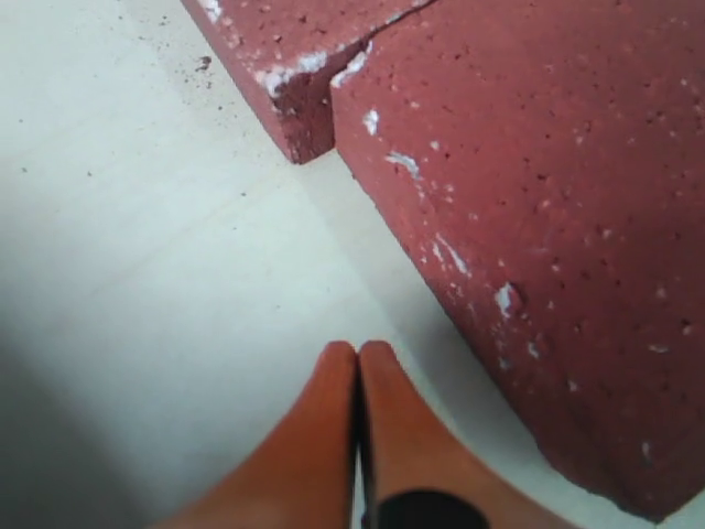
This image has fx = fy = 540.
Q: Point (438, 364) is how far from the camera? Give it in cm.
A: 16.1 cm.
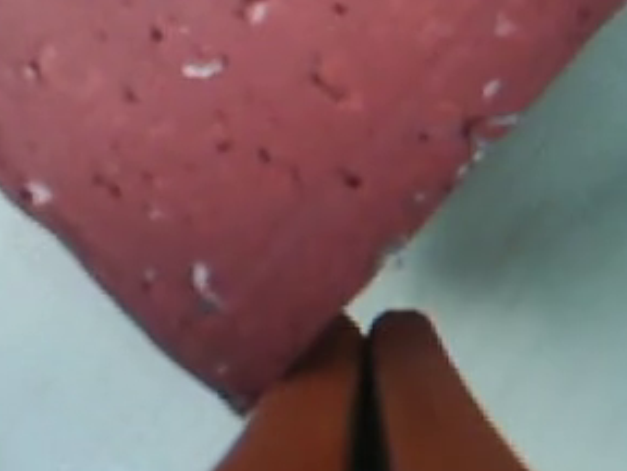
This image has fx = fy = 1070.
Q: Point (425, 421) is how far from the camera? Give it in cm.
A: 9.3 cm.
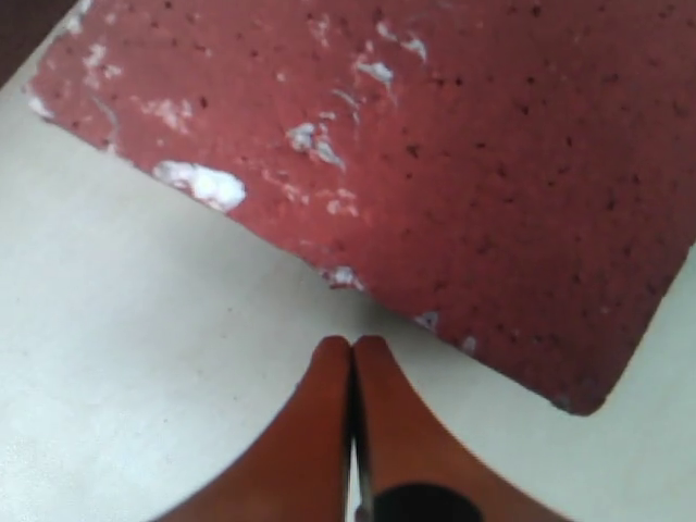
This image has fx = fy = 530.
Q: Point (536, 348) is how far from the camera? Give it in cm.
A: 10.6 cm.
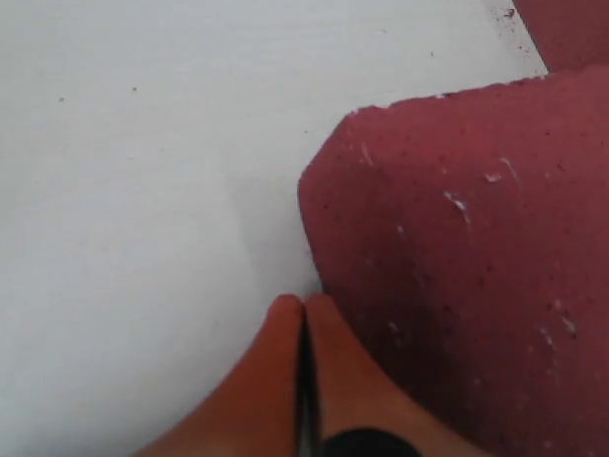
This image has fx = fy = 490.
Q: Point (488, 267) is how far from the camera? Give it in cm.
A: 10.7 cm.
